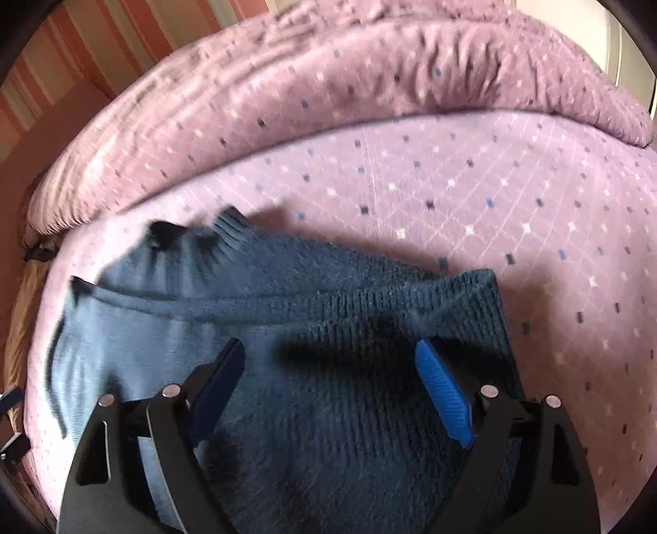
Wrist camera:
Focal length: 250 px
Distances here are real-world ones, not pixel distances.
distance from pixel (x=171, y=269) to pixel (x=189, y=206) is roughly 4.6 inches
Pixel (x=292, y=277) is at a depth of 5.9 inches.
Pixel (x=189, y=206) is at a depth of 10.7 inches.
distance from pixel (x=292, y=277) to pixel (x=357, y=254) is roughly 1.6 inches
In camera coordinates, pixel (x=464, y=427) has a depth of 2.3 inches.
